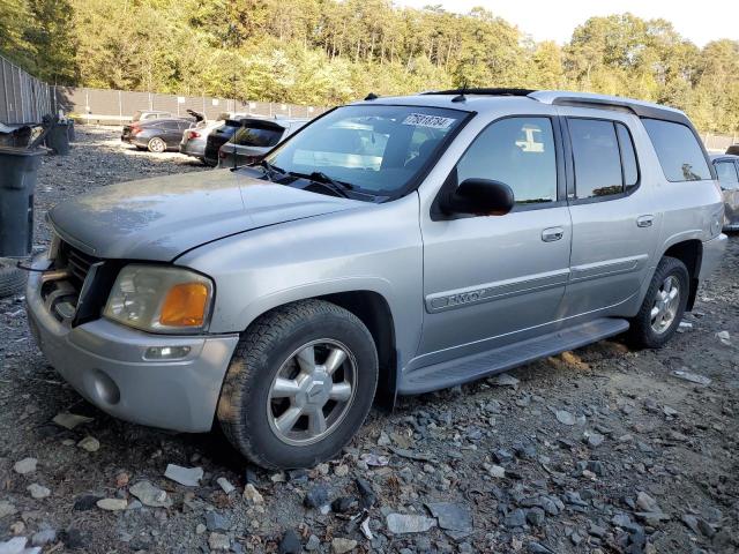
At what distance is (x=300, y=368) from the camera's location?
2857 millimetres

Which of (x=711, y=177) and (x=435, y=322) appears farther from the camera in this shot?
(x=711, y=177)

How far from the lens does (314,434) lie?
295 cm

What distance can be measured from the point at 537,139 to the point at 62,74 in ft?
166

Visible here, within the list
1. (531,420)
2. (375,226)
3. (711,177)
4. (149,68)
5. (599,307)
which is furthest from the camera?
(149,68)

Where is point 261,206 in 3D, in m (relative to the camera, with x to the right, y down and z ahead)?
(-0.52, -0.34, 3.05)

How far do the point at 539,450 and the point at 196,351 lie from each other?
198 centimetres

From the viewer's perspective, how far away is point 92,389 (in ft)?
8.52

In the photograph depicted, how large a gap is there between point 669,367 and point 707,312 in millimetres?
2201

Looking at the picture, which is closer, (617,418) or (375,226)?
(375,226)

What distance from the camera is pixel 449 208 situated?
10.6ft

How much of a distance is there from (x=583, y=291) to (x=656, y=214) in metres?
0.98

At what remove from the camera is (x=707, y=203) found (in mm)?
5141

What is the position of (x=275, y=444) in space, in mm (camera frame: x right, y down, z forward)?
(-418, 746, 2787)

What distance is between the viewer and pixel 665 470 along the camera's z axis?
3365 mm

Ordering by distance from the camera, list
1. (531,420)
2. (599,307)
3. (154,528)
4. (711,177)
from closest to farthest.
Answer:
1. (154,528)
2. (531,420)
3. (599,307)
4. (711,177)

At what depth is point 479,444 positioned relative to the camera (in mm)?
3424

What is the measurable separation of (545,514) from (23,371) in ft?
9.74

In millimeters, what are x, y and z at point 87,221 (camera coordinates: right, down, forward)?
(-1313, -261, 2922)

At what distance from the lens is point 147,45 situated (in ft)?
163

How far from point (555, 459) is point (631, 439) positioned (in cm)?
61

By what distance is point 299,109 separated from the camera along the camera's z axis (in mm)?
49469

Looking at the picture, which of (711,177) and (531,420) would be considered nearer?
(531,420)
